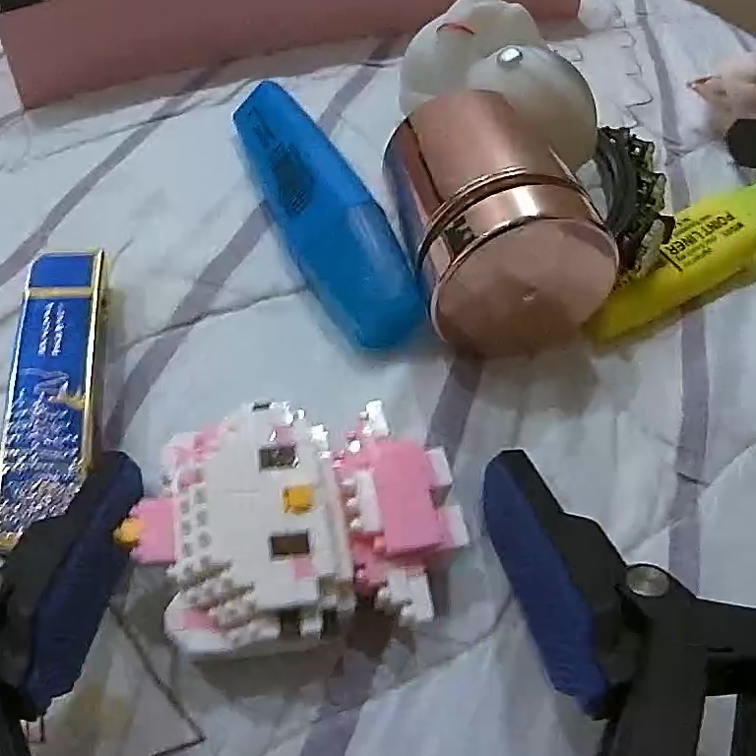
1. To pass between the blue-gold bar and the copper cylinder at x=510, y=247 without going around either, which side of the copper cylinder at x=510, y=247 should the fingers skim past, right or left?
Left
2. If the image were flipped left-to-right, on which side of the copper cylinder at x=510, y=247 would the blue-gold bar be, right or left?
Right
